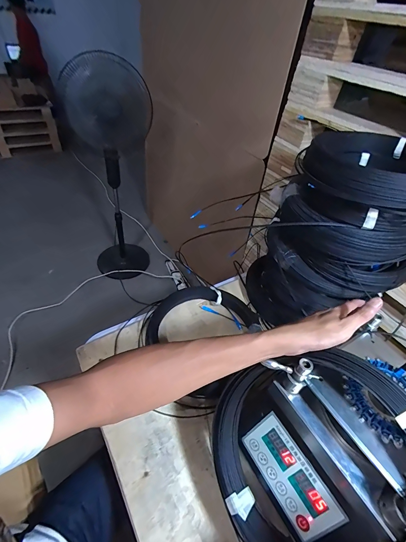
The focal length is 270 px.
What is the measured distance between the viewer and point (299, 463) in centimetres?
39.8

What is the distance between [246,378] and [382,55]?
1041mm

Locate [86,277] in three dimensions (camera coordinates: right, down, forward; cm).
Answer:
(-83.0, 4.8, 190.4)

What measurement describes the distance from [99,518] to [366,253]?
30.26 inches

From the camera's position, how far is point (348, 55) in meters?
0.792

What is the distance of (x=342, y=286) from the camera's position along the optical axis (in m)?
0.616

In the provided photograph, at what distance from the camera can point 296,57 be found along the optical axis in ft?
2.755

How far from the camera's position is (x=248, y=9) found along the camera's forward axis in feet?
3.984

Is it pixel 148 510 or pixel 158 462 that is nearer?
pixel 148 510

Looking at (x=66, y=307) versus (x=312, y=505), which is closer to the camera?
(x=312, y=505)

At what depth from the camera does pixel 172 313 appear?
76.6 cm

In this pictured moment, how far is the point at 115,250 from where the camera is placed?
204.2 cm

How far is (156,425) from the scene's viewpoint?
0.564 metres

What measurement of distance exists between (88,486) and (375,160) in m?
1.012

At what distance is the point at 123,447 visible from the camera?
0.530 meters

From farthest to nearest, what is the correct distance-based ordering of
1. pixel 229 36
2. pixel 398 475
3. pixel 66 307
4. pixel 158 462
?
pixel 66 307 > pixel 229 36 > pixel 158 462 > pixel 398 475

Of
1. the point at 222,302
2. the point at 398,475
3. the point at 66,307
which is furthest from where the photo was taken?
the point at 66,307

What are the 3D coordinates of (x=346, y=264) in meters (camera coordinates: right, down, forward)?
(0.316, -0.015, 0.587)

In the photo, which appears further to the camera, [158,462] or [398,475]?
[158,462]

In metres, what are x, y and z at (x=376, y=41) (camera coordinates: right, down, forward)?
(0.520, -0.687, 0.799)

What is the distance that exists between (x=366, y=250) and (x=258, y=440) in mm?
430

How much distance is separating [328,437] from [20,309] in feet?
5.682

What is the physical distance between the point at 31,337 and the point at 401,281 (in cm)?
180.6
